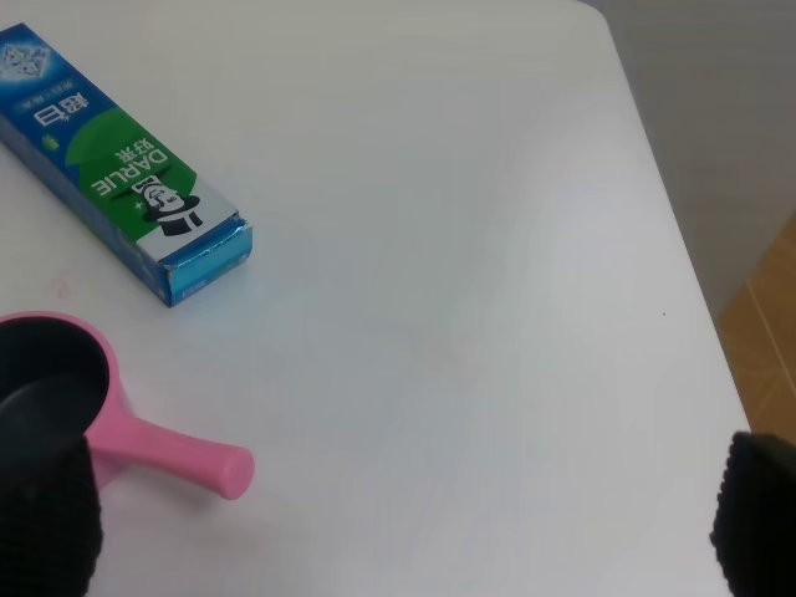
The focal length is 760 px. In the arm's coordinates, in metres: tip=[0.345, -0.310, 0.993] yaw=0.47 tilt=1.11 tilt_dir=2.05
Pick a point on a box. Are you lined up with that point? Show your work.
Box: at (153, 210)
Spot straight below the gripper: below the image
Offset right in the image: about -0.133 m
Offset up in the image: about 0.265 m
Image right, in the arm's axes = (cos(yaw), sin(yaw)) = (cos(0.47), sin(0.47)) = (0.892, 0.453)
Image up, in the arm's axes = (-sin(yaw), cos(yaw)) = (-0.453, 0.892)
Move = offset right * image right + offset up * image up = -0.133 * (0.892, 0.453) + 0.265 * (-0.453, 0.892) = (-0.239, 0.176) m
New position = tip + move = (0.345, -0.310) + (-0.239, 0.176) = (0.106, -0.134) m
Length of the move = sqrt((-0.239)^2 + 0.176^2) = 0.297 m
Lined up (within 0.02 m)? 0.297 >= 0.02, so no
